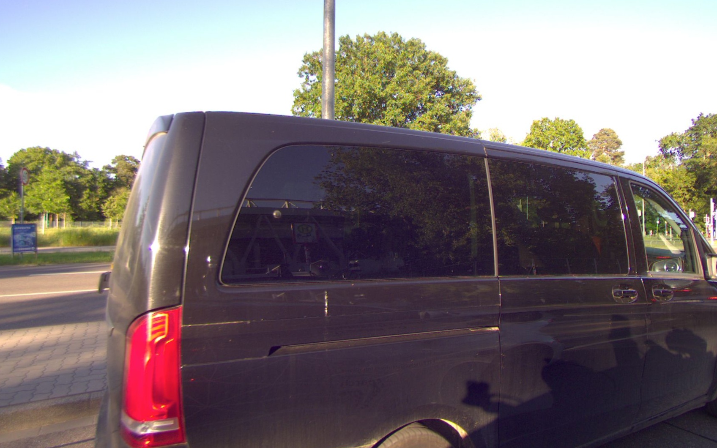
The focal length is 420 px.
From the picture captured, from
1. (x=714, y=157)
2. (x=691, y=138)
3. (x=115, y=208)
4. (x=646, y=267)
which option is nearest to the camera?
(x=115, y=208)

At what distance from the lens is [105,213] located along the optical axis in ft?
3.73

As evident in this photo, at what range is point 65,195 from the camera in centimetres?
116

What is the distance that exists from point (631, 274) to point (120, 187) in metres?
2.83

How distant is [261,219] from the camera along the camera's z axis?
137 cm

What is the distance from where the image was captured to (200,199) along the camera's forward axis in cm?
127

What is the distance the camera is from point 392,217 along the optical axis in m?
1.69

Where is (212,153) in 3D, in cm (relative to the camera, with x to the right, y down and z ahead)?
(-45, -21, 128)

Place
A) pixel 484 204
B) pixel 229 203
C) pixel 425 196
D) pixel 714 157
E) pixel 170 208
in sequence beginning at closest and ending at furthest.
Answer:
pixel 170 208 < pixel 229 203 < pixel 425 196 < pixel 484 204 < pixel 714 157

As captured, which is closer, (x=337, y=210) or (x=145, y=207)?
(x=145, y=207)

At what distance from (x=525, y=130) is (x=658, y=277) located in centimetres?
8361

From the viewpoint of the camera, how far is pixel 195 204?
140 cm

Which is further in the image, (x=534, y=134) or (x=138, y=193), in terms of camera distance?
(x=534, y=134)

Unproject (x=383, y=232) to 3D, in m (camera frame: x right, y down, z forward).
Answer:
(0.10, 0.03, 1.67)

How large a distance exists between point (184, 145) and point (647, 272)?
2968 mm

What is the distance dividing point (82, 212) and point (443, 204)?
1195 millimetres

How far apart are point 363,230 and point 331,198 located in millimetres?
183

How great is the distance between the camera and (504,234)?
1.82 m

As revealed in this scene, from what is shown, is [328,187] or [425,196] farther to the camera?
[425,196]

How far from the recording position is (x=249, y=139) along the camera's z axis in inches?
54.1

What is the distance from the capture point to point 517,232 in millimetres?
1886

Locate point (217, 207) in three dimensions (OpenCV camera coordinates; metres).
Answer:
(-0.45, -0.05, 1.33)

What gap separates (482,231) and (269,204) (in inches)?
40.3
